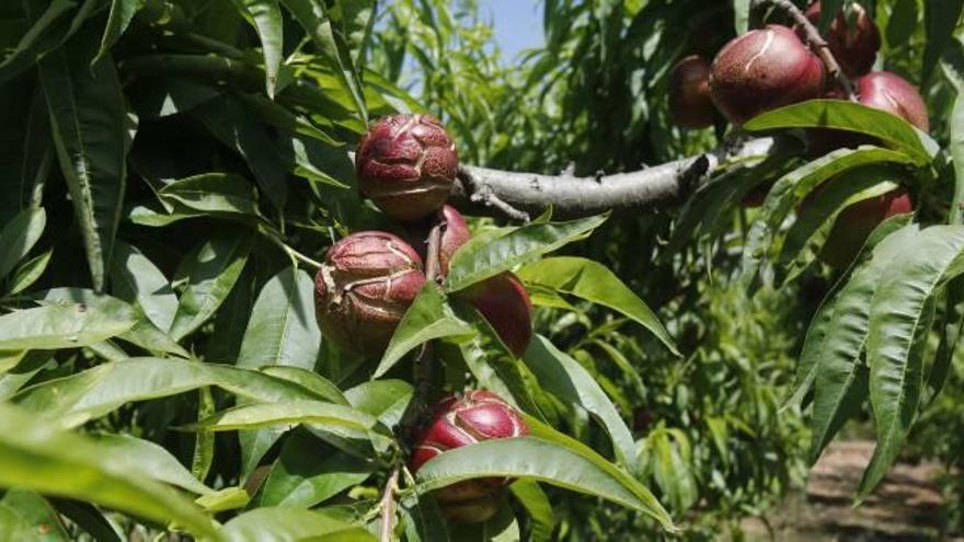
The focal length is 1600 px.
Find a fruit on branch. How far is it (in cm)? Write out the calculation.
Location: (467, 433)
Edges: (460, 520), (474, 390)
Apparent size = sqrt((474 - 460)^2 + (520 - 390)^2) = 131 px
Real size: about 5.6 cm
Depth = focal length * real size / apparent size = 1600 * 5.6 / 131 = 68.4 cm
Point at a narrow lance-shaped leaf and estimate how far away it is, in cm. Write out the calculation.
Location: (145, 387)
Edges: (13, 398), (322, 398)
Apparent size = 322 - 13 = 309 px
Real size: about 11.6 cm
Depth = focal length * real size / apparent size = 1600 * 11.6 / 309 = 60.1 cm
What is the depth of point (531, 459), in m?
0.627
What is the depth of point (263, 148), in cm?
83.5
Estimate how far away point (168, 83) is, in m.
0.835
